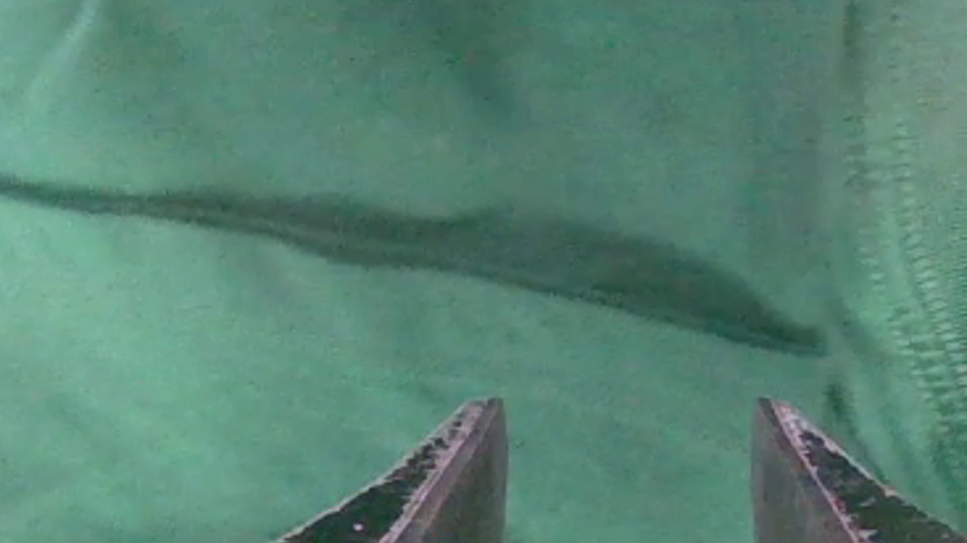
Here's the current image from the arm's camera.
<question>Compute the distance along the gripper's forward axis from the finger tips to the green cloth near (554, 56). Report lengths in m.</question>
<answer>0.057</answer>
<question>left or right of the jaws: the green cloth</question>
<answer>left</answer>
